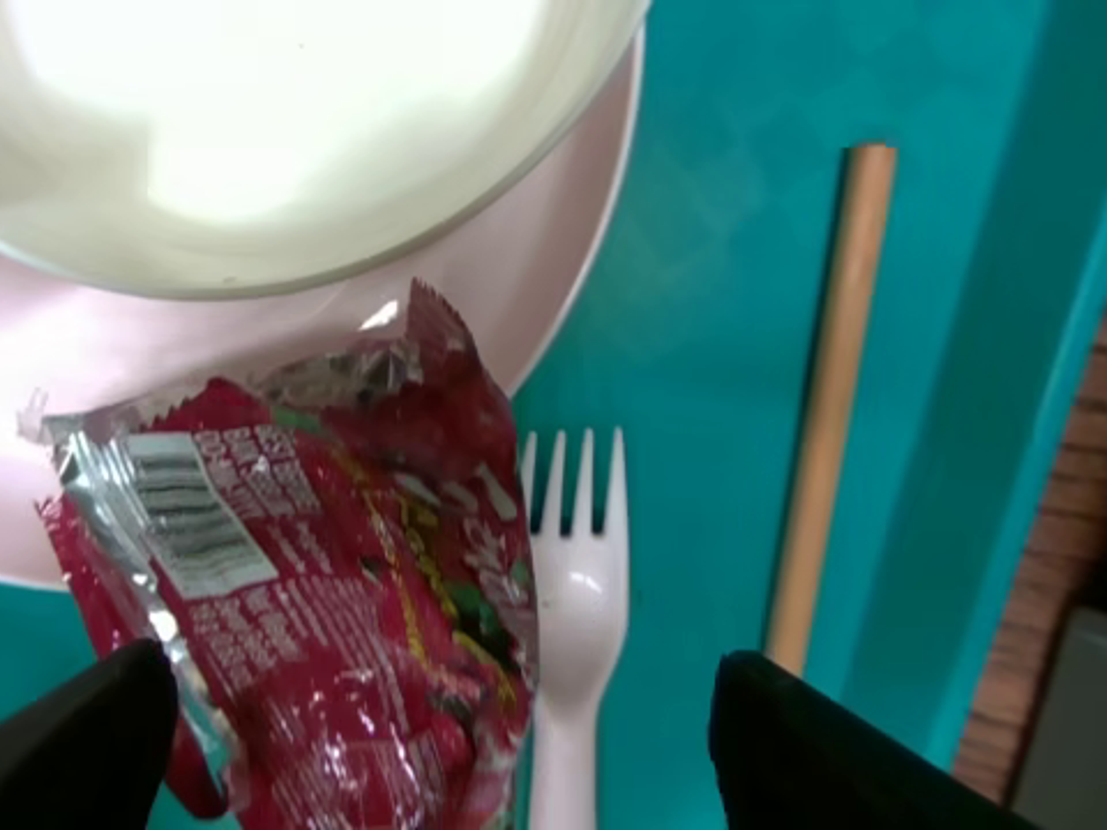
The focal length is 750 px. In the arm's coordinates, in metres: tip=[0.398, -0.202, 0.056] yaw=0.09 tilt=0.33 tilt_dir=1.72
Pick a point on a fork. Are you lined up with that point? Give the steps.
Fork: at (577, 556)
Spot straight below the gripper: (440, 647)
Error right in the picture ≈ 0.026 m
Error up in the picture ≈ 0.001 m
Picture right, in the arm's axes = (cos(yaw), sin(yaw)) = (cos(0.09), sin(0.09)) = (0.996, 0.090)
Picture up, in the arm's axes = (-sin(yaw), cos(yaw)) = (-0.090, 0.996)
Move = error right × picture right + error up × picture up = 0.026 × (0.996, 0.090) + 0.001 × (-0.090, 0.996) = (0.026, 0.003) m
New position = tip + move = (0.398, -0.202) + (0.026, 0.003) = (0.424, -0.199) m
Distance to move = √(0.026² + 0.003²) = 0.026 m
Lined up (within 0.02 m)? 0.026 ≥ 0.02, so no
